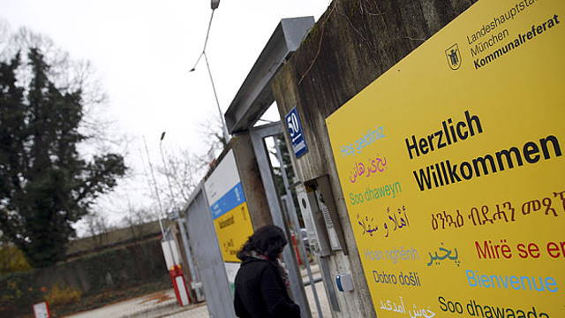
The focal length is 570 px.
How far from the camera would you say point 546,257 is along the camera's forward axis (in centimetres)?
191

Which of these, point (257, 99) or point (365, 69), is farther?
point (257, 99)

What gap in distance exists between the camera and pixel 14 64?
3456 cm

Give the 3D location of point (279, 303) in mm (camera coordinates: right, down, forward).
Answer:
(-23, 1081, 4297)

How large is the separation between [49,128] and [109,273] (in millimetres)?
9782

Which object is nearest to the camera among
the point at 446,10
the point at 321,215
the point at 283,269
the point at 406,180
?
the point at 446,10

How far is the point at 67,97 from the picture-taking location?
3516cm

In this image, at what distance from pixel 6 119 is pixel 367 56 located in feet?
116

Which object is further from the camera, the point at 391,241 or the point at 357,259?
the point at 357,259

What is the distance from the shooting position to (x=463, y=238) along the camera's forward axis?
7.70ft

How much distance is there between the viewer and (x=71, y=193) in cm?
3450

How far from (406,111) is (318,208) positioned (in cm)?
157

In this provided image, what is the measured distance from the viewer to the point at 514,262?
2.07 meters

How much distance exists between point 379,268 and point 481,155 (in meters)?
1.31

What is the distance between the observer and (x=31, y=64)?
1361 inches

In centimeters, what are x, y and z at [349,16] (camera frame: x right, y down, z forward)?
(35, -75, 302)

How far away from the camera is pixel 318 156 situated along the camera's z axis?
3857 mm

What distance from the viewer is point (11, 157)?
113 feet

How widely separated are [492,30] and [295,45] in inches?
88.4

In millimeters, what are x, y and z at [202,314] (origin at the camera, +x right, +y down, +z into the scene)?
(-2225, 4338, 15977)

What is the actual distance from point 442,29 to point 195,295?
61.1 ft

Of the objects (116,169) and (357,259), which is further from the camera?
(116,169)

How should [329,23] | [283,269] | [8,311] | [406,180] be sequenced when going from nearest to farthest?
[406,180], [329,23], [283,269], [8,311]
